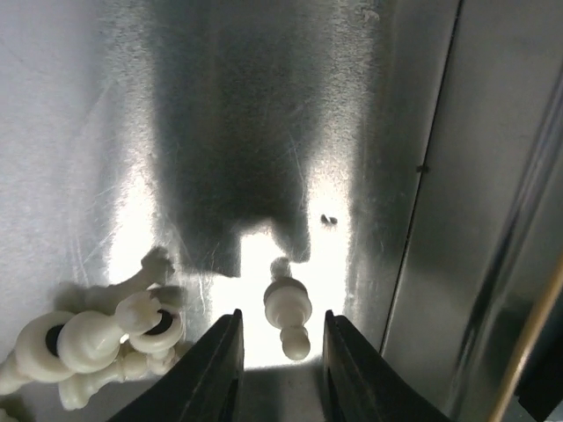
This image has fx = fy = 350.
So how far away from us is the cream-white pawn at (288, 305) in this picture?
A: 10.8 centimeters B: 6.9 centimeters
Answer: A
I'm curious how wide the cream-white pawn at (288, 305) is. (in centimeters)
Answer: 1.3 centimeters
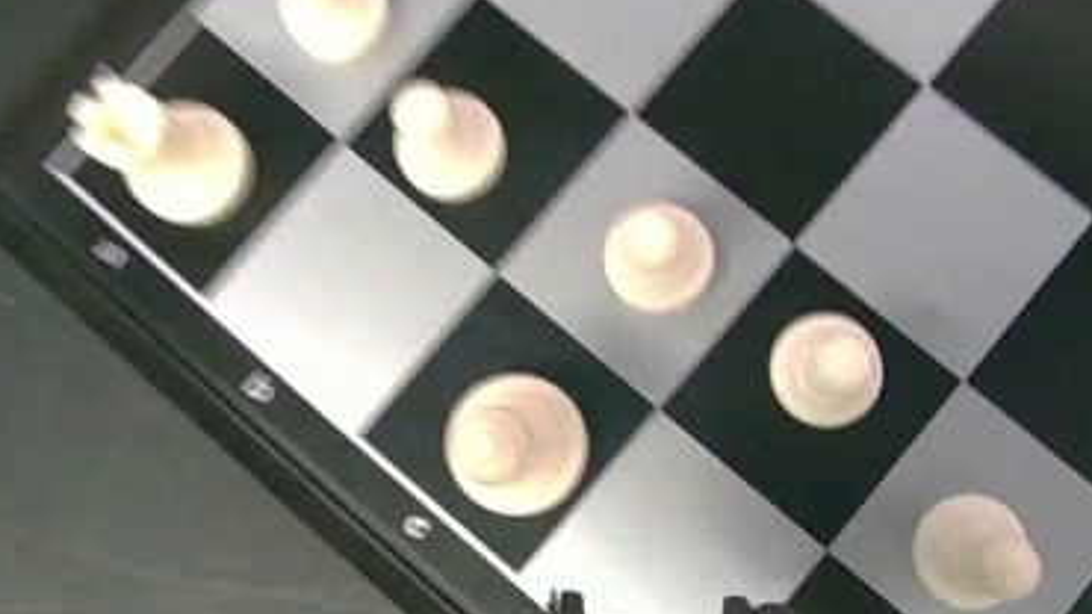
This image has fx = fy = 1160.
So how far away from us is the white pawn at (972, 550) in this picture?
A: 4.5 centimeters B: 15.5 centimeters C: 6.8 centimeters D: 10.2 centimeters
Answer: B
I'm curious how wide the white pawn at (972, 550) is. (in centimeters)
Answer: 1.5 centimeters
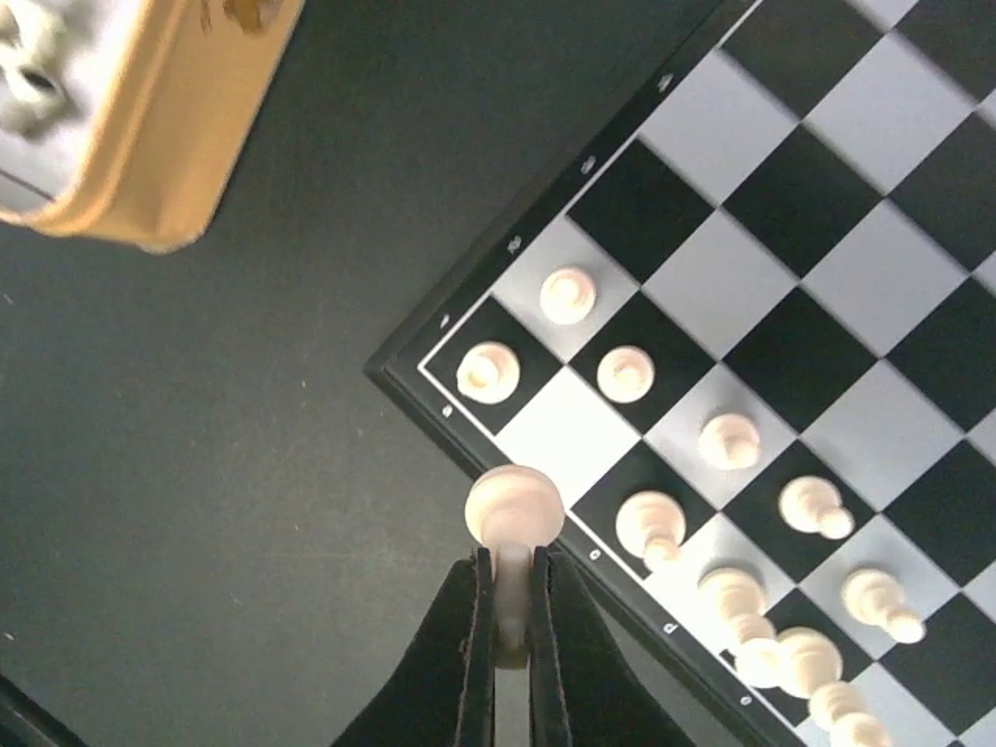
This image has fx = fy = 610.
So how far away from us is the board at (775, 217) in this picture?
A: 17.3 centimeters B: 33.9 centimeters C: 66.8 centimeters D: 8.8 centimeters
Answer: A
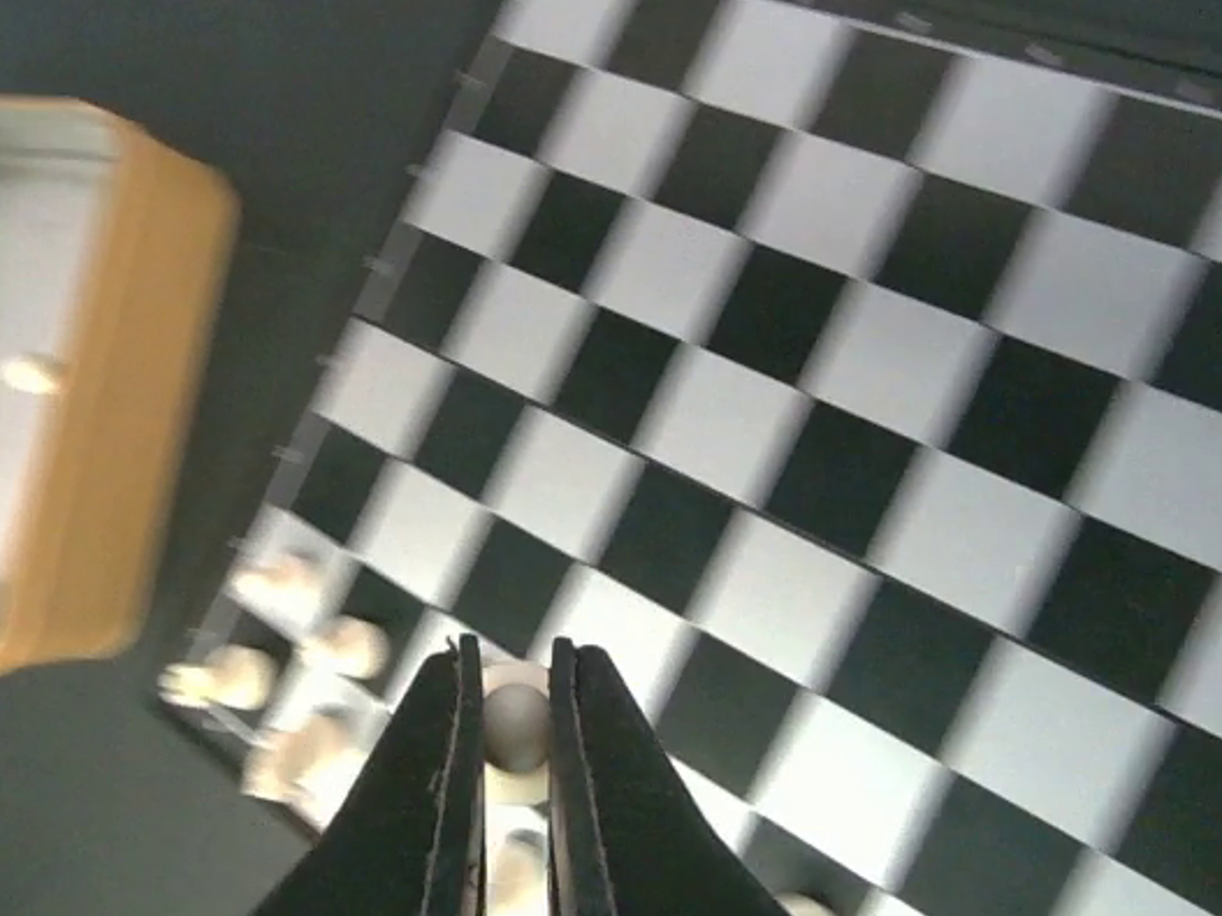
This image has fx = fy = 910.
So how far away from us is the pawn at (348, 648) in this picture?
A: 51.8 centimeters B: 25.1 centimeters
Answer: B
